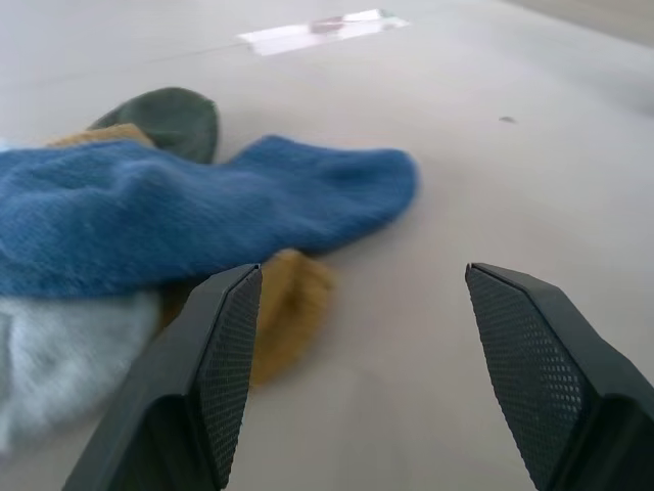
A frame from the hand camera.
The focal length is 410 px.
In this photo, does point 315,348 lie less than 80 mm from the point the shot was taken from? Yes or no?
No.
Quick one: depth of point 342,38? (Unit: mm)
350 mm.
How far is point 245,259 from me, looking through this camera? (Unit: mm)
137 mm.
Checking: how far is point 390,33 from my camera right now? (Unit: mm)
363 mm.
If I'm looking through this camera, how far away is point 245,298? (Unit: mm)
88 mm.
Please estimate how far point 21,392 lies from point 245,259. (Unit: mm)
69 mm.
